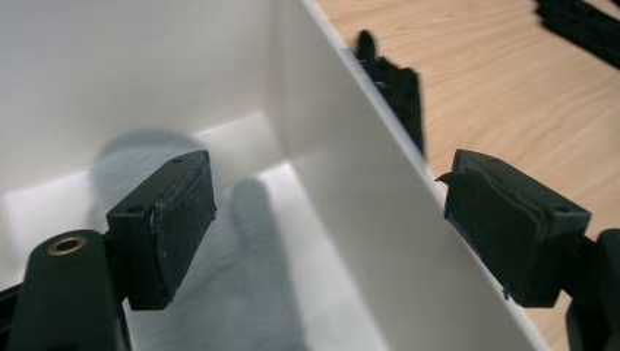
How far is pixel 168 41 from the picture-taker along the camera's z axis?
189mm

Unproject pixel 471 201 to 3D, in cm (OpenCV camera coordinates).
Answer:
(4.7, 0.7, 9.2)

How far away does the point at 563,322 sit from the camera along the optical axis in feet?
0.863

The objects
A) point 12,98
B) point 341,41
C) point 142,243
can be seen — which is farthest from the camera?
point 341,41

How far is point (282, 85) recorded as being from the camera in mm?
237

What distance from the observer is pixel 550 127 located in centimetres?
35.4

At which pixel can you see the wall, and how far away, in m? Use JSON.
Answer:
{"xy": [360, 145], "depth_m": 0.180}

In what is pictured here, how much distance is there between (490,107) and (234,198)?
29.3cm

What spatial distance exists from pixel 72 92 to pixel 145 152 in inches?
2.83

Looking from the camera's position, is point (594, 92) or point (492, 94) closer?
point (492, 94)

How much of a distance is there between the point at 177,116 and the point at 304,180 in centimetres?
11.1

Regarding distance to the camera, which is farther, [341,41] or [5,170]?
[341,41]

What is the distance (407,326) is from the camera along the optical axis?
0.647 ft

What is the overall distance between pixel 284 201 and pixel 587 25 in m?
0.484

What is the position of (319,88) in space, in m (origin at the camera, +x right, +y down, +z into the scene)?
(0.006, -0.054, 0.195)

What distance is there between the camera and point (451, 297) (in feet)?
0.504

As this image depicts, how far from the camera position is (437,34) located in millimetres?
384

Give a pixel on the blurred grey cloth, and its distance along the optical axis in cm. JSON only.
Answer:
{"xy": [242, 291], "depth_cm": 22.6}

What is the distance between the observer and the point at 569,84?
0.393 metres
